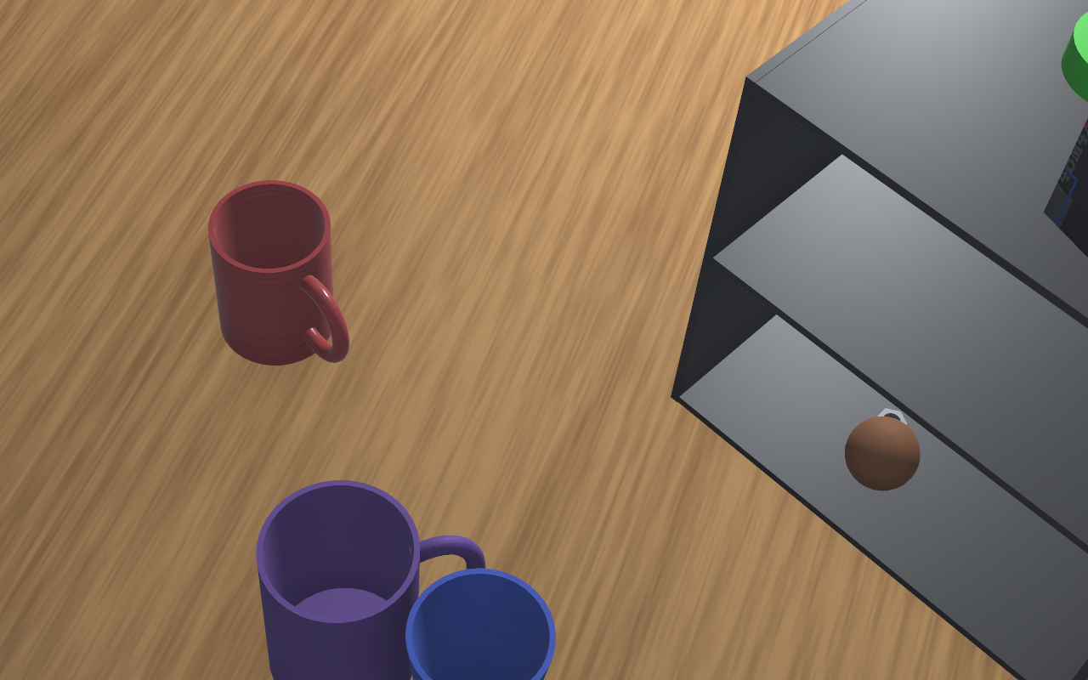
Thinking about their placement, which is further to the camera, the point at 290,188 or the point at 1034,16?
the point at 290,188

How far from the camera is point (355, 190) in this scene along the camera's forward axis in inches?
43.84

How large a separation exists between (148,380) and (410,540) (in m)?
0.249

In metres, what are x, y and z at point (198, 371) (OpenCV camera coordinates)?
(-0.205, 0.019, 1.020)

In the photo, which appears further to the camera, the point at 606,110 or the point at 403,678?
the point at 606,110

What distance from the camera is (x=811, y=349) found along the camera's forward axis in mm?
1057

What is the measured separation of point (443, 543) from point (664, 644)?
0.513 ft

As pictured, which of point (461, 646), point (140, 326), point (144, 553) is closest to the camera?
point (461, 646)

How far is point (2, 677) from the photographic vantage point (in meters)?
0.897

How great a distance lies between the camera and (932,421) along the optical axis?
34.23 inches

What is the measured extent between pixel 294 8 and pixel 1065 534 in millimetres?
657

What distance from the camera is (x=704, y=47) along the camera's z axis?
1.218 m

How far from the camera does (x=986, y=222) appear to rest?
0.775m

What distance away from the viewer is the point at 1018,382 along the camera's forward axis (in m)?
0.888

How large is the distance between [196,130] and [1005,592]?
0.589 meters

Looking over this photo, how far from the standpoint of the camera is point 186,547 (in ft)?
3.116

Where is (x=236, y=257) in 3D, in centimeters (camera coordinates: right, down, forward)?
(-18.5, -4.9, 103.1)
